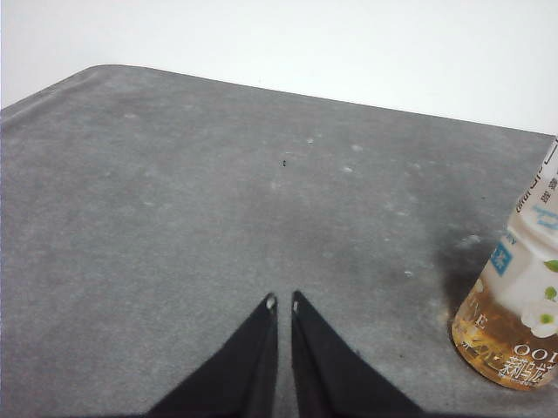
- which nearer point (221, 300) vs point (292, 100): Point (221, 300).
- which nearer point (166, 154) vs point (396, 137): Point (166, 154).
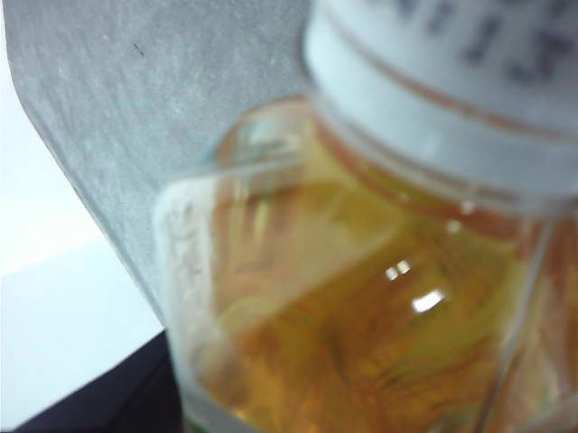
- which nearer point (272, 231) vs point (526, 159): Point (526, 159).
- which nearer point (546, 187) vs point (137, 127): Point (546, 187).
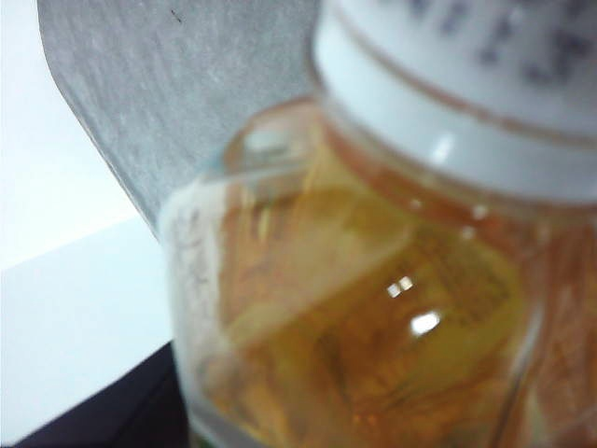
- which nearer point (61, 285) vs point (268, 72): Point (268, 72).
- which nearer point (384, 133) vs point (288, 55): Point (384, 133).
